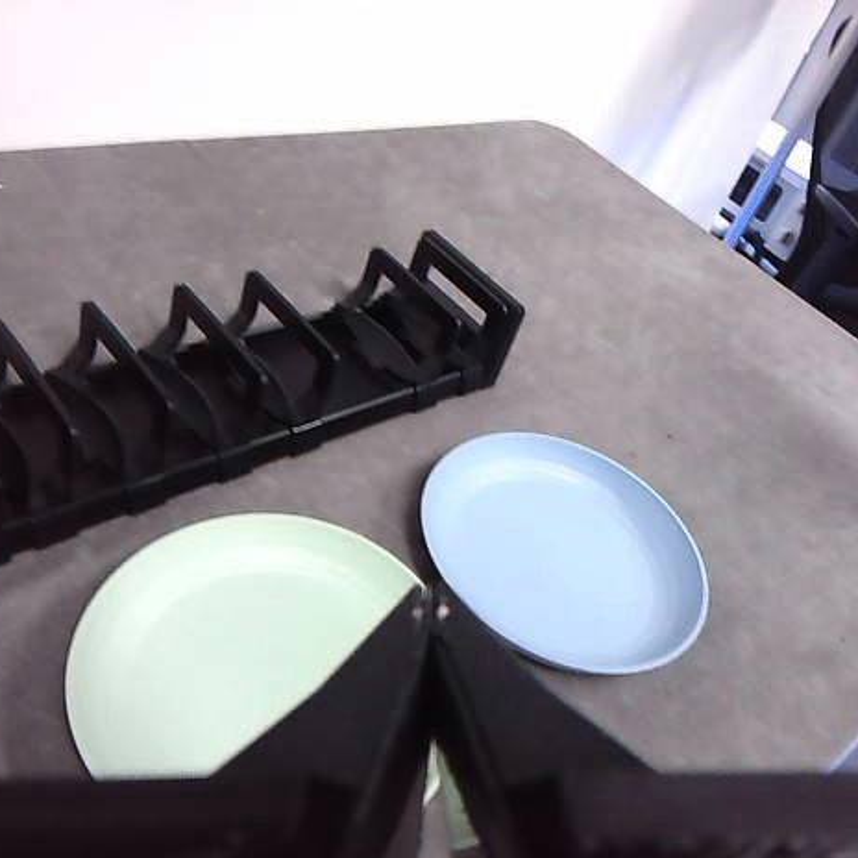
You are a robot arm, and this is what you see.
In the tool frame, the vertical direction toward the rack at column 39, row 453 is down.
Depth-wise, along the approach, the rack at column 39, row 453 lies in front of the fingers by 33.9 centimetres.
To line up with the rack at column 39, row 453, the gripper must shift left.
